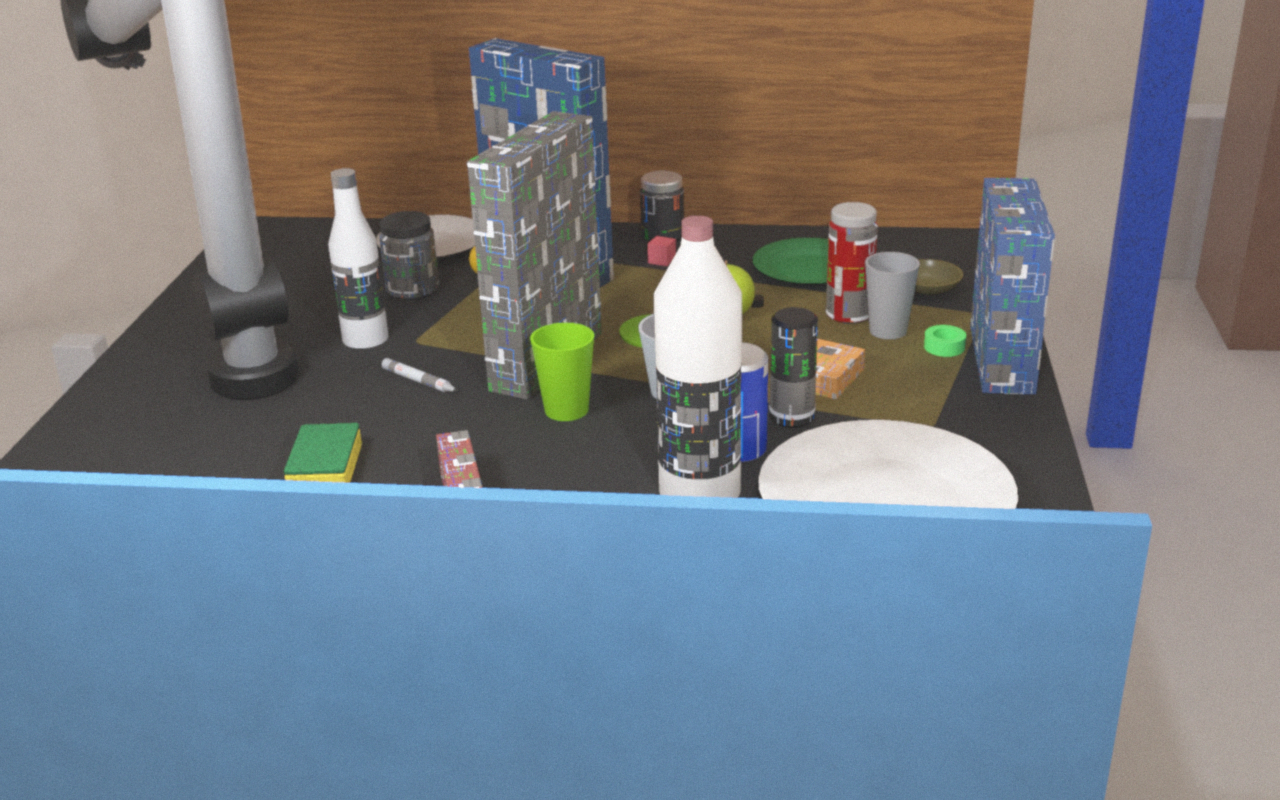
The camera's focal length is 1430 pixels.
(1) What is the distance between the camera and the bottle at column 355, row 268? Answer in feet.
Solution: 6.0
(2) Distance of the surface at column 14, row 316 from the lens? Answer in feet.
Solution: 12.9
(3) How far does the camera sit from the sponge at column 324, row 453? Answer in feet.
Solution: 5.2
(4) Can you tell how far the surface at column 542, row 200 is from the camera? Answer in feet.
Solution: 5.5
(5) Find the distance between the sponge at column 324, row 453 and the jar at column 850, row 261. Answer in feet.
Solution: 2.3
